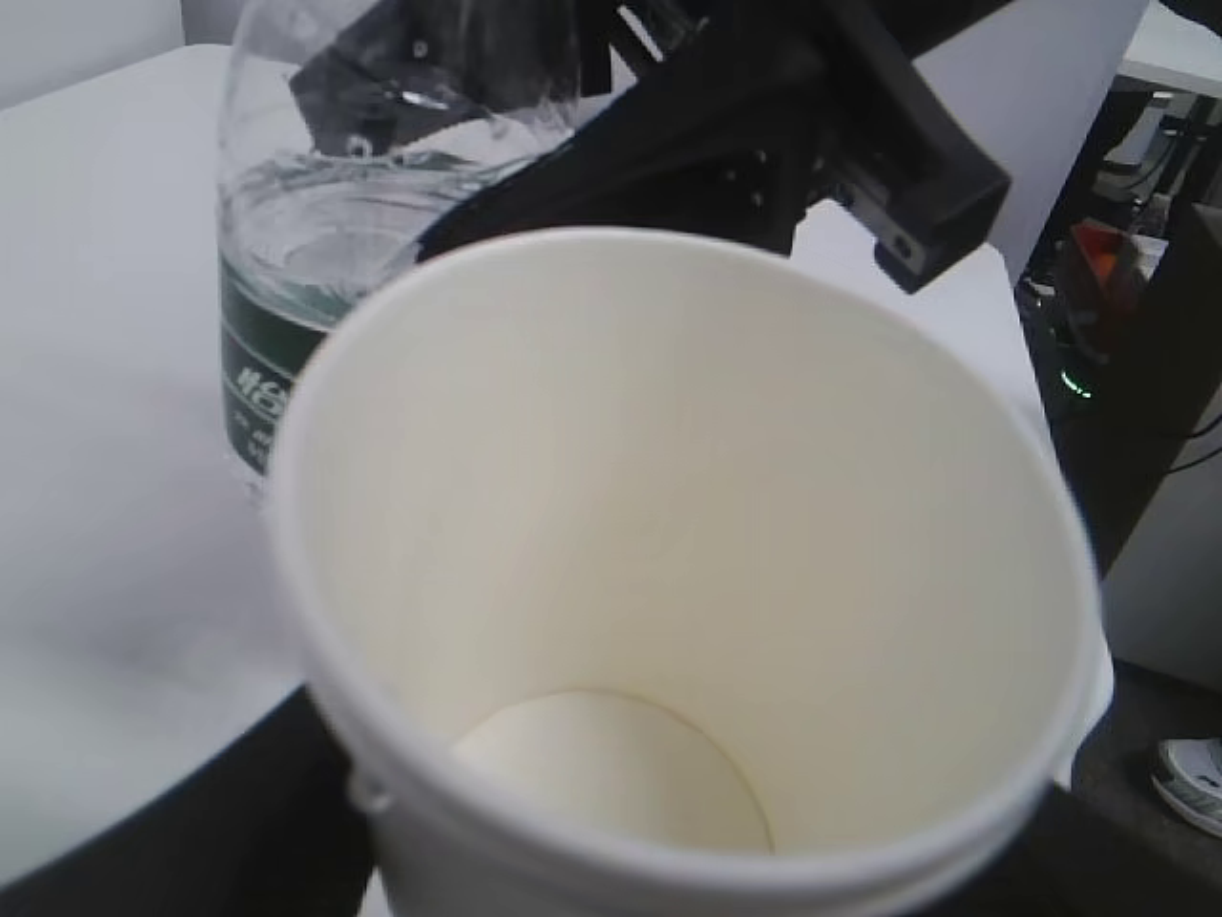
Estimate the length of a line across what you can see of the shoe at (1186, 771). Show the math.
True size ≈ 9.3 cm
Edges: (1186, 740), (1186, 820)
Size in pixels = 820 − 740 = 80 px
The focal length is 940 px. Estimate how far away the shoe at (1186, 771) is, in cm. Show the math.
Depth = focal length × true size / size in pixels = 940 × 9.3 / 80 = 109.3 cm
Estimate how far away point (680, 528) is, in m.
0.129
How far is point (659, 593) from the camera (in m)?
0.135
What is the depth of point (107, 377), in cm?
35.6
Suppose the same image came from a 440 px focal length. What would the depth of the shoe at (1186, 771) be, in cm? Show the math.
Depth = focal length × true size / size in pixels = 440 × 9.3 / 80 = 51.2 cm
